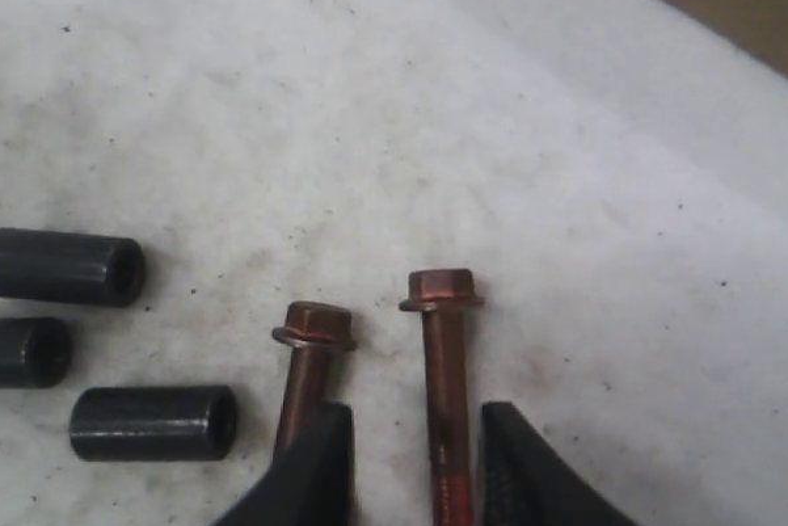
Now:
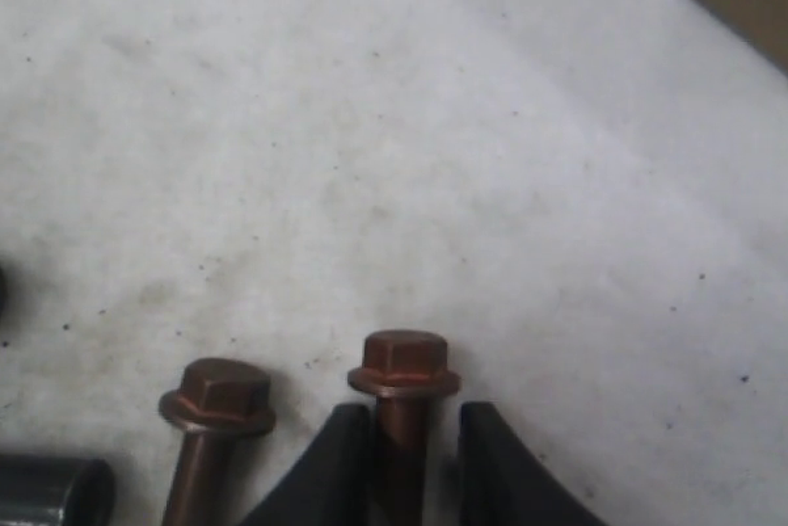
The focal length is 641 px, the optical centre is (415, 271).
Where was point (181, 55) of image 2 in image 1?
[263, 80]
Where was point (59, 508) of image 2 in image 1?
[203, 417]
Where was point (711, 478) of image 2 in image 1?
[704, 365]
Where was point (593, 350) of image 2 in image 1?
[599, 273]
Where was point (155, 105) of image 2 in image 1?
[247, 119]
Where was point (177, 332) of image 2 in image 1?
[276, 288]
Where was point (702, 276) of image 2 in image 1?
[680, 206]
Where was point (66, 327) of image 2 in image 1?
[193, 291]
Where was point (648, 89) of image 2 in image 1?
[623, 67]
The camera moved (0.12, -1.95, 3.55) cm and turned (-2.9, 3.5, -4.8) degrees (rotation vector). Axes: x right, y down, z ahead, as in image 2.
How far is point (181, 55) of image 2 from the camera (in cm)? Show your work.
In image 1: (263, 80)
Lens distortion: small
With the camera's turn undone = (263, 80) rotated by (2.9, -3.5, 4.8) degrees = (237, 27)
Shift in x = 237 - 181 = 56 px
Pixels from centre = 237 - 415 = -178 px
Depth = (focal length · move right - pixels from centre · move ahead) / shift = (641 · 0.12 - (-178) · 3.55) / 56 = (76.92 - (-631.9)) / 56 = 708.82 / 56 = 12.7 cm
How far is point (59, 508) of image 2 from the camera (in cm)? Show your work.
In image 1: (203, 417)
Lens distortion: small
With the camera's turn undone = (203, 417) rotated by (2.9, -3.5, 4.8) degrees = (151, 366)
Shift in y = 366 - 508 = -142 px
Pixels from centre = 366 - 271 = 95 px
Depth = (focal length · move down - pixels from centre · move ahead) / shift = (641 · (-1.95) - 95 · 3.55) / (-142) = (-1249.95 - 337.25) / (-142) = -1587.2 / (-142) = 11.2 cm
